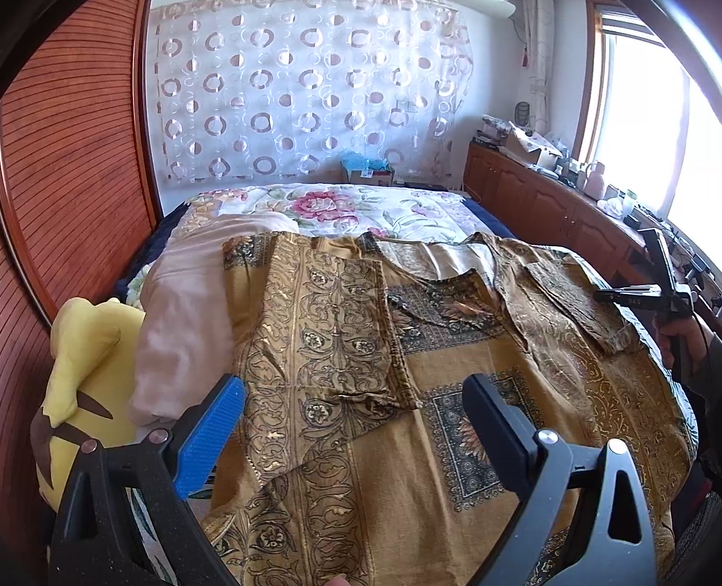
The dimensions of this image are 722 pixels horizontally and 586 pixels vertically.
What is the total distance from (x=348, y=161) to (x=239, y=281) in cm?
180.0

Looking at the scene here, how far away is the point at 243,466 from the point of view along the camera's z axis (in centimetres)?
12.3

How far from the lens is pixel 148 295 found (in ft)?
0.793

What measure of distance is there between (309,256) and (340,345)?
0.107 m

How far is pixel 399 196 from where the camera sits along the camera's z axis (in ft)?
4.305

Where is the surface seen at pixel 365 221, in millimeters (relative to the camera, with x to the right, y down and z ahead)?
(19, -273, 1059)

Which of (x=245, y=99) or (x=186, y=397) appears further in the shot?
(x=245, y=99)

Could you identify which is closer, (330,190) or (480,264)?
(480,264)

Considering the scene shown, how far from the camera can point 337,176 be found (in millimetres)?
1902

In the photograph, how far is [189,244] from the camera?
283mm

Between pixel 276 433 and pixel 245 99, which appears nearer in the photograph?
pixel 276 433

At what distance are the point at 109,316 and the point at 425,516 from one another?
0.458m

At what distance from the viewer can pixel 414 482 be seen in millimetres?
149

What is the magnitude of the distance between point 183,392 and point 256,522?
0.103m

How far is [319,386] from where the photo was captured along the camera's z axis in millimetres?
195

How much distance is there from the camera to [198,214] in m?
0.920

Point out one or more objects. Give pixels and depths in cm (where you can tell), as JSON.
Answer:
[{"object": "gold-brown patterned garment", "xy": [405, 361], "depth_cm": 23.0}, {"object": "wooden panel", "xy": [61, 178]}, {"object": "yellow plush toy", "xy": [84, 361]}, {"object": "wooden cabinet", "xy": [566, 210], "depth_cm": 121.0}, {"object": "pink cloth", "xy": [185, 315], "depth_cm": 21.2}]

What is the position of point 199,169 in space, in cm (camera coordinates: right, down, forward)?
(-111.2, -86.9, 161.1)
